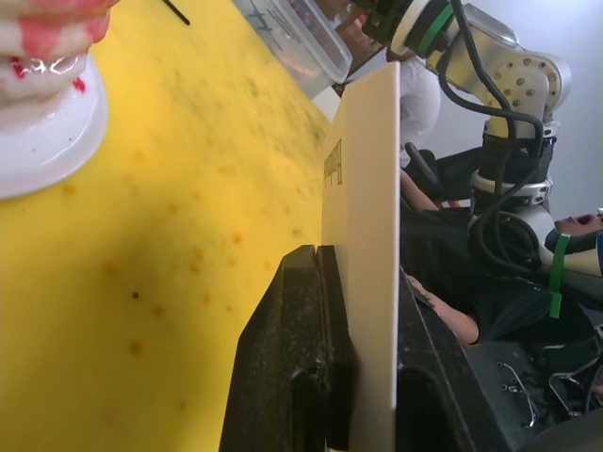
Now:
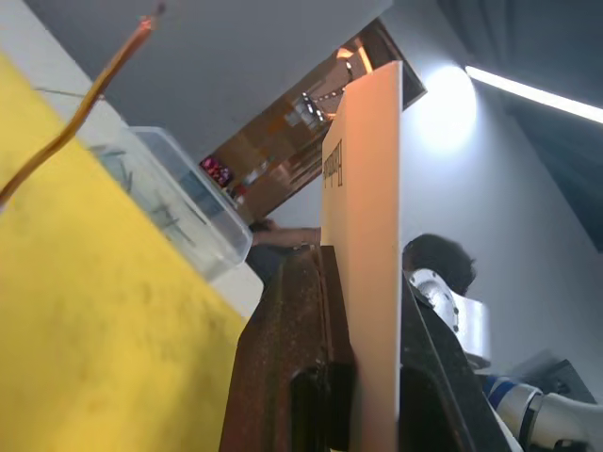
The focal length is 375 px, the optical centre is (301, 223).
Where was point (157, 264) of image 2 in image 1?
[260, 66]
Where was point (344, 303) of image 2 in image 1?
on the gripper
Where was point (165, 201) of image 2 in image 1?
[258, 7]
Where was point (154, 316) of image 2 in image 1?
[264, 110]
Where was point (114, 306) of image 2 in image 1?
[227, 90]
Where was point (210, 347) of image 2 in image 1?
[317, 153]
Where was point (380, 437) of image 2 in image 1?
on the gripper
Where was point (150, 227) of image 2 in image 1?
[248, 30]
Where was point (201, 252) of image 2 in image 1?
[295, 65]
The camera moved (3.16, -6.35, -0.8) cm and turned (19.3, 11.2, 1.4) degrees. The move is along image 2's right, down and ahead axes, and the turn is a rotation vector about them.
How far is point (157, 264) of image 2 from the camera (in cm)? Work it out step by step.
Same point in image 1: (260, 66)
Lens distortion: small
Corrected for the turn = (260, 66) rotated by (-19.3, -11.2, -1.4) degrees = (187, 199)
Disparity in y = 199 - 264 = -65 px
Pixels from centre = 199 - 223 = -24 px
Depth = (focal length · move down - pixels from centre · move ahead) / disparity = (375 · (-6.35) - (-24) · (-0.8)) / (-65) = (-2381.25 - 19.2) / (-65) = -2400.45 / (-65) = 36.9 cm
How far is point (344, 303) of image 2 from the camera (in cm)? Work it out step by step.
Same point in image 1: it moves with the camera, so can't triangulate
Estimated depth ≈ 6.6 cm
